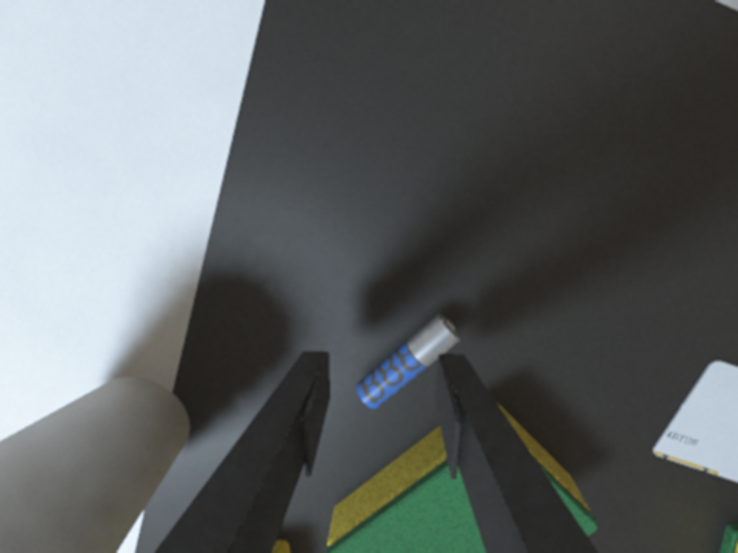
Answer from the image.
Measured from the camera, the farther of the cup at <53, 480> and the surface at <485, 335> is the surface at <485, 335>.
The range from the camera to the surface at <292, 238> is 0.154 metres.
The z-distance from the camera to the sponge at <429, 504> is 0.150 metres.
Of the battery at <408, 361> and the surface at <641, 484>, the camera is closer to the battery at <408, 361>.
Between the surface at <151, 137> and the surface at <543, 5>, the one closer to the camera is the surface at <543, 5>.
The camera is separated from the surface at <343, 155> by 0.143 metres.
